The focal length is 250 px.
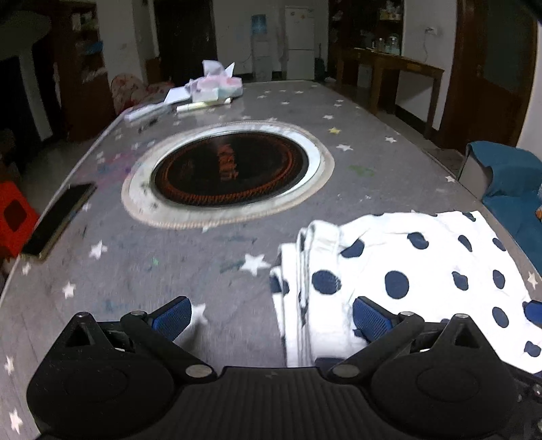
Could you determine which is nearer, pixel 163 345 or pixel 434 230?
pixel 163 345

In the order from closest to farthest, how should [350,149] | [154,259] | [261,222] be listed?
[154,259], [261,222], [350,149]

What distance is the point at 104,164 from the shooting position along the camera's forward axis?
0.393 meters

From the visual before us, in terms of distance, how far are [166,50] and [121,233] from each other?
184.21 inches

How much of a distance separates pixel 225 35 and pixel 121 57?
1.824m

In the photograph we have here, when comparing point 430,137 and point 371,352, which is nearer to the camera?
point 371,352

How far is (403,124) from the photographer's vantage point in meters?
2.285

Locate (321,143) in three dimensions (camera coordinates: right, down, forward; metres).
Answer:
(0.080, -0.155, 0.386)

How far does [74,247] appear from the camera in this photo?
0.239 metres

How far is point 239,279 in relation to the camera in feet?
0.675

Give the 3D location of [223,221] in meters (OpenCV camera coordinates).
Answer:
(-0.051, -0.017, 0.258)

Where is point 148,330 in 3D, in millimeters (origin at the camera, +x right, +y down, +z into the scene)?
(-46, 34, 81)

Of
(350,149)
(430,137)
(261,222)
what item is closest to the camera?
(261,222)

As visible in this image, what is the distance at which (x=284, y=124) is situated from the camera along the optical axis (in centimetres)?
45.2

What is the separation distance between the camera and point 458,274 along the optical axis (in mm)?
159

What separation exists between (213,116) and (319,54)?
4333mm

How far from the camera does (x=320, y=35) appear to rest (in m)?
3.281

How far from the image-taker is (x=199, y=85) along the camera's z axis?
536mm

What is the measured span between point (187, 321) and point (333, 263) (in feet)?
0.314

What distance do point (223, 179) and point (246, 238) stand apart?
0.396ft

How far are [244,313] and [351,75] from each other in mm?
4399

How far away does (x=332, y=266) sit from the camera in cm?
15.6

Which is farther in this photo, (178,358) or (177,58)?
(177,58)
